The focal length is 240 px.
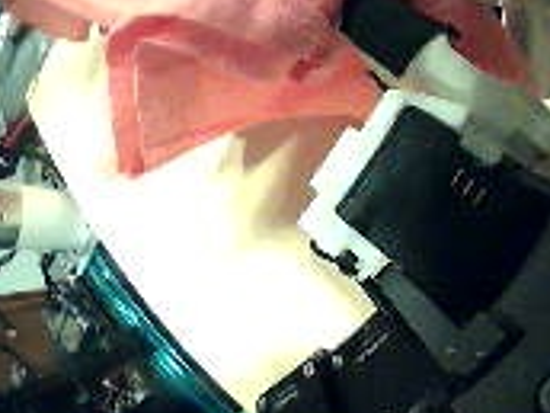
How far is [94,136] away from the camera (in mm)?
281

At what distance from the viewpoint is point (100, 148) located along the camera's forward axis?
0.27 meters

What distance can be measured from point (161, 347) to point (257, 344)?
172 mm

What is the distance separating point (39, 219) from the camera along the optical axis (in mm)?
231

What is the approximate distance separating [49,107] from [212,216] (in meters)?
0.46

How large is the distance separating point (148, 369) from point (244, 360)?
0.20m

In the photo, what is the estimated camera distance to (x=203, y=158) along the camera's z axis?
229mm

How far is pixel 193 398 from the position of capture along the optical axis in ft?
0.84

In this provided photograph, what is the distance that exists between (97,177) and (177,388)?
31.7cm

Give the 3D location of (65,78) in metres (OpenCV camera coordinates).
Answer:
(-0.401, -0.264, 0.330)

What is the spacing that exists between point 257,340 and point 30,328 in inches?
66.60

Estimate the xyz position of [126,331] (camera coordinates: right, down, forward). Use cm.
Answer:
(-21.3, 18.4, 28.2)

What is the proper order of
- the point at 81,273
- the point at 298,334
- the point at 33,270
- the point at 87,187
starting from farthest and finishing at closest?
1. the point at 33,270
2. the point at 81,273
3. the point at 87,187
4. the point at 298,334

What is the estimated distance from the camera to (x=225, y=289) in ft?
0.69

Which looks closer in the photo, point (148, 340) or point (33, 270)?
point (148, 340)

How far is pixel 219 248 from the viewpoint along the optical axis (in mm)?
215

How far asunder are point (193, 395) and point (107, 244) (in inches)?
9.23

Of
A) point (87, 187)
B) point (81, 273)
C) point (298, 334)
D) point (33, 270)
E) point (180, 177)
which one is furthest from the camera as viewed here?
point (33, 270)

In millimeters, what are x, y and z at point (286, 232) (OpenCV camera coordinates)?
(10, 21, 202)

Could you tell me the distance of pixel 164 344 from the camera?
0.27 m

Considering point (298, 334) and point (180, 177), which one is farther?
point (180, 177)

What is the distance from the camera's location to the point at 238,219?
0.701 ft

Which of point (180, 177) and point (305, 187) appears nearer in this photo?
point (305, 187)
